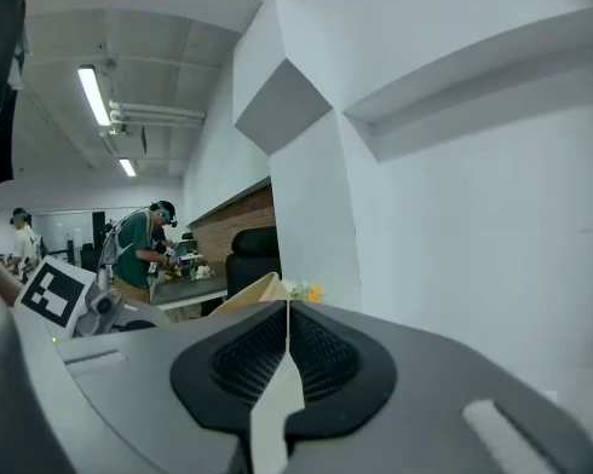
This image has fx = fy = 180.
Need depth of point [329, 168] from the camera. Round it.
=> 50 centimetres
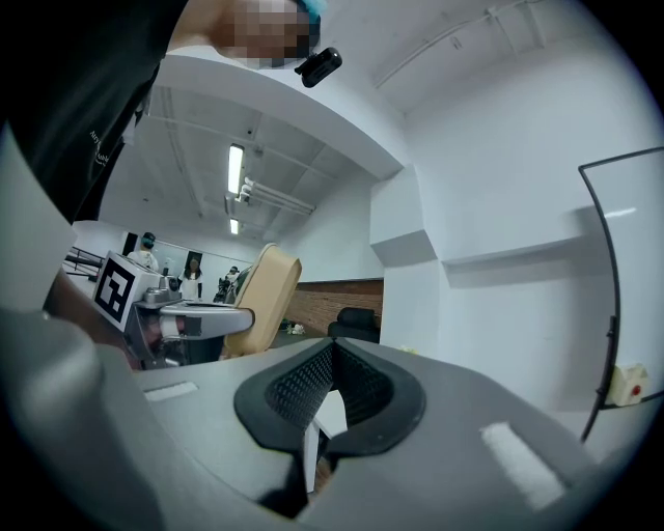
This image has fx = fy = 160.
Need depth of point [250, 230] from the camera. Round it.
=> 478 centimetres
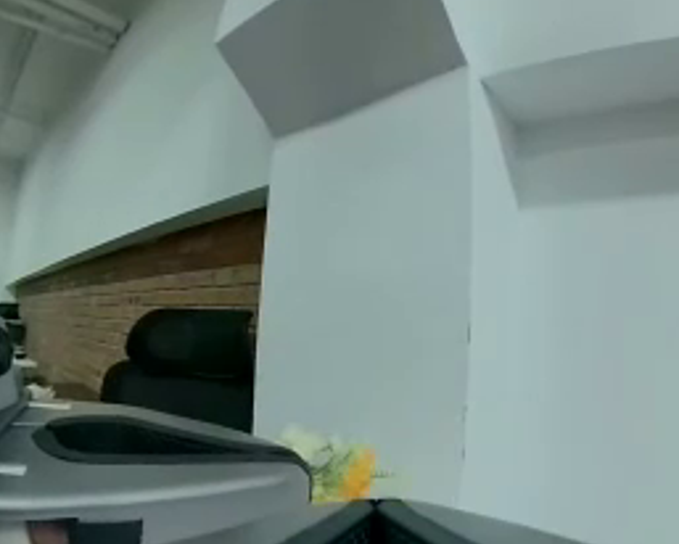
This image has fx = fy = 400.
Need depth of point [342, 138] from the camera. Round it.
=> 63 centimetres
